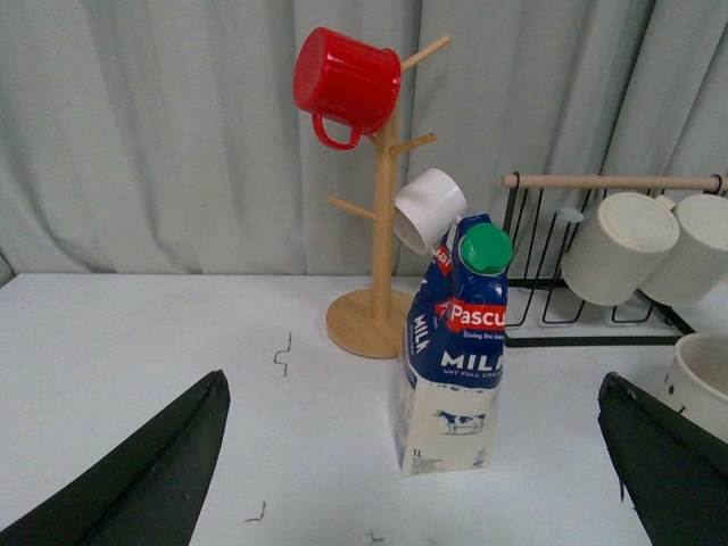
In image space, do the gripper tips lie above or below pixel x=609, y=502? above
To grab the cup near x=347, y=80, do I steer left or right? left
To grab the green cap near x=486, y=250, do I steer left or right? right
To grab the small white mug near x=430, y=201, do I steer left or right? right
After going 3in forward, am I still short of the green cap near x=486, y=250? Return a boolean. true
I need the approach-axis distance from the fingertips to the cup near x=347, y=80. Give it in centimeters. roughly 31cm
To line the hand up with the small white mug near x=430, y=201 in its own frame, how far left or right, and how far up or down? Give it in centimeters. 6cm to the right, 9cm down
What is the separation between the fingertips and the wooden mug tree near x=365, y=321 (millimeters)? roughly 426mm
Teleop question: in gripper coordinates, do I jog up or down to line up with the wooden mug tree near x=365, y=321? down
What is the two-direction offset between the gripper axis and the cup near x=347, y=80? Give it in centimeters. 2cm to the left, 3cm up
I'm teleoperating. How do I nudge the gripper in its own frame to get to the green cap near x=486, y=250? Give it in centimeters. 6cm to the right, 5cm down, 17cm forward
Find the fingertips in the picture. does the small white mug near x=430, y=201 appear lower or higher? higher
